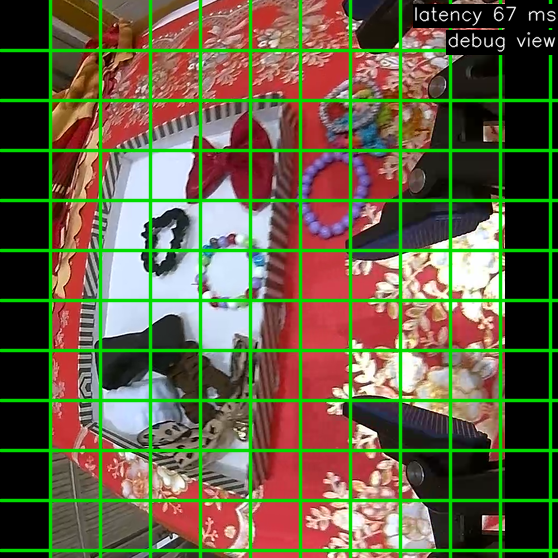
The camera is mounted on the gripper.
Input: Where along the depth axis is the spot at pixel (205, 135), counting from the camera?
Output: approx. 327 mm
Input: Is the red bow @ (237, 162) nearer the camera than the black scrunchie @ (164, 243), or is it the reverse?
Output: the red bow
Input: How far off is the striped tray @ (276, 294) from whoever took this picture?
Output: approx. 247 mm
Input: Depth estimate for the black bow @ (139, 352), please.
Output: approx. 268 mm
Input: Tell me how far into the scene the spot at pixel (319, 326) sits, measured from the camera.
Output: approx. 248 mm
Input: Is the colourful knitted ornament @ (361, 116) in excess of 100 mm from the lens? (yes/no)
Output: yes
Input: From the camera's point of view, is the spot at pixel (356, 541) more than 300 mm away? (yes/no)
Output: no
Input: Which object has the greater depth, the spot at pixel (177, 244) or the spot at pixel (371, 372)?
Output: the spot at pixel (177, 244)
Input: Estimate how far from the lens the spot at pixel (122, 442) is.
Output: approx. 278 mm
